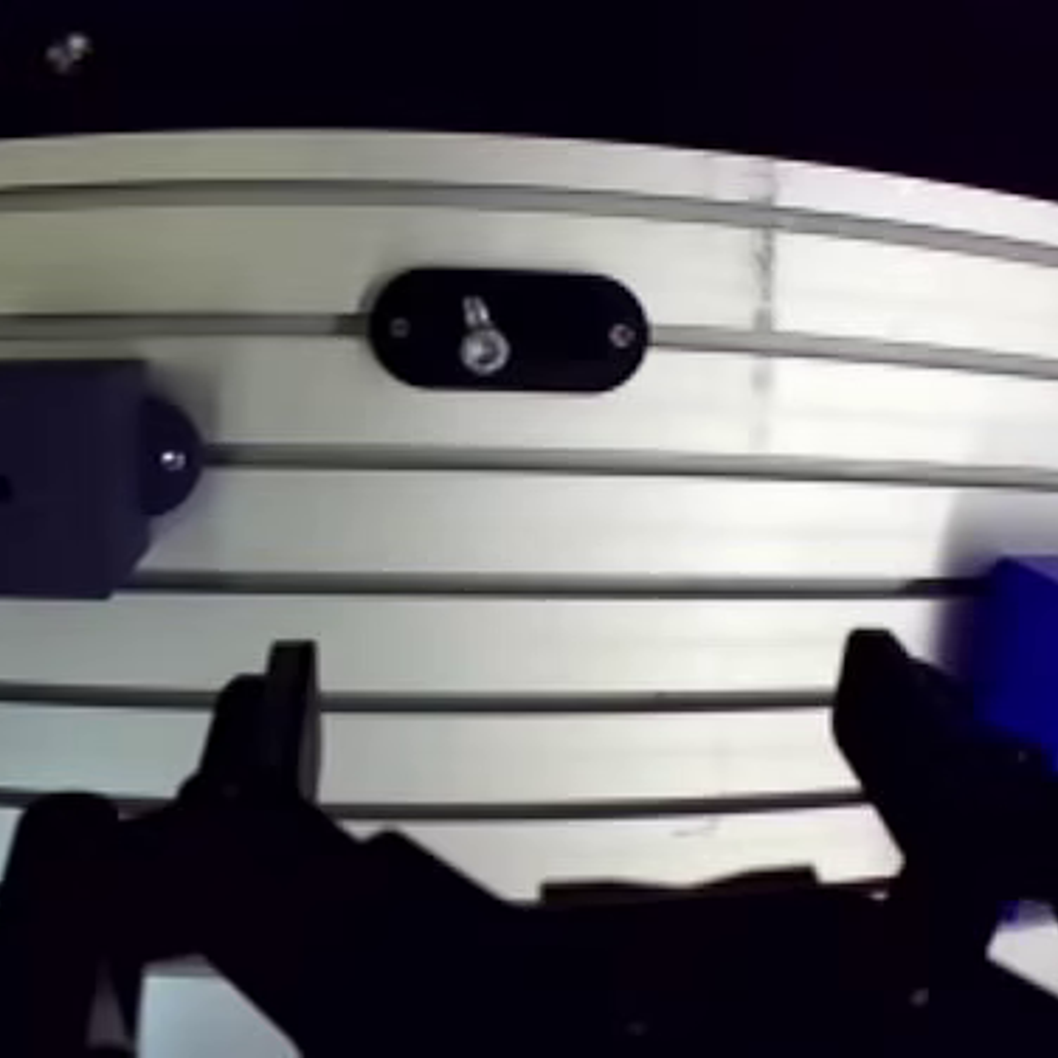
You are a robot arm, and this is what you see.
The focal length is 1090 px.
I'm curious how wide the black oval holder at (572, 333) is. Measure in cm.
4.5 cm

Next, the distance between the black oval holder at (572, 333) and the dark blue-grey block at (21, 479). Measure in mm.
202 mm

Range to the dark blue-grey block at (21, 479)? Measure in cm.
33.9 cm

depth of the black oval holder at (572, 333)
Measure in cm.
38.9 cm

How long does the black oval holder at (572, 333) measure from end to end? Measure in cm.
10.6 cm

